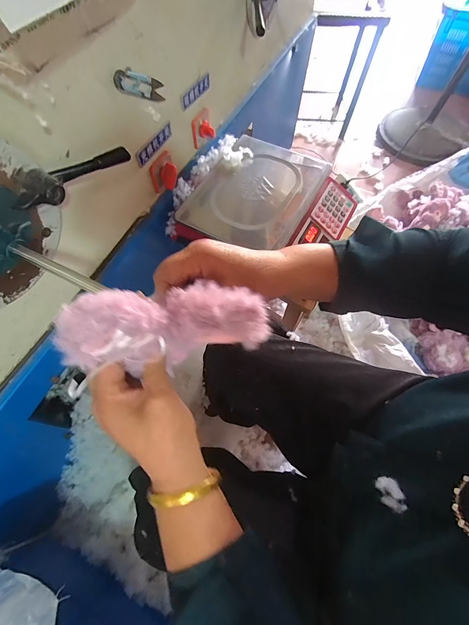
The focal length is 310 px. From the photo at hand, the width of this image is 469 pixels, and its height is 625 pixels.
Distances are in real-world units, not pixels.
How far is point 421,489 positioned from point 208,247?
232 mm

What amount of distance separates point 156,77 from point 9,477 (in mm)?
718

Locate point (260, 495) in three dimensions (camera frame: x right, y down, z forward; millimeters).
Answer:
(40, 275, 461)

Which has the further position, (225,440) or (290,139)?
(290,139)

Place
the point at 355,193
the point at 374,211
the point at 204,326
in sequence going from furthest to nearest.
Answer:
the point at 355,193, the point at 374,211, the point at 204,326

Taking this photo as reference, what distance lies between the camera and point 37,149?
35.5 centimetres

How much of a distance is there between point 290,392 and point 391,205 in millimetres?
1200

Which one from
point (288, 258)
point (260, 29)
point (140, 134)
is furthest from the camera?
point (260, 29)

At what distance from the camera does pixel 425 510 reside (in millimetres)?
187

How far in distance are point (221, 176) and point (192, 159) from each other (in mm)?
76

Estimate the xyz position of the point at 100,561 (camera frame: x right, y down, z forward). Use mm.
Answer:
(-308, 575, 706)

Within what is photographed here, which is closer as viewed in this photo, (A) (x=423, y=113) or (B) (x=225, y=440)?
(B) (x=225, y=440)

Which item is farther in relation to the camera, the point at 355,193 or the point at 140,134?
the point at 355,193

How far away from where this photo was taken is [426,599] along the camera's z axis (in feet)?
0.513

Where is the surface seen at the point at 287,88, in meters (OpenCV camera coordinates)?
(0.229, -0.972, 1.328)

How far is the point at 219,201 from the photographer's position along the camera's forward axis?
2.013ft

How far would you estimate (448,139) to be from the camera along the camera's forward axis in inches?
58.39

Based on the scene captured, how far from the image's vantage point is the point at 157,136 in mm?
537

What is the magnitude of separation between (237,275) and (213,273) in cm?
2.0

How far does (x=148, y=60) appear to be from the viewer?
44.7 centimetres

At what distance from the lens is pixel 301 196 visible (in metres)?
0.653

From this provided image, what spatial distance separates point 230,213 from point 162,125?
0.190 metres

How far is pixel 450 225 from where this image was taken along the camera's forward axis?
3.614 feet
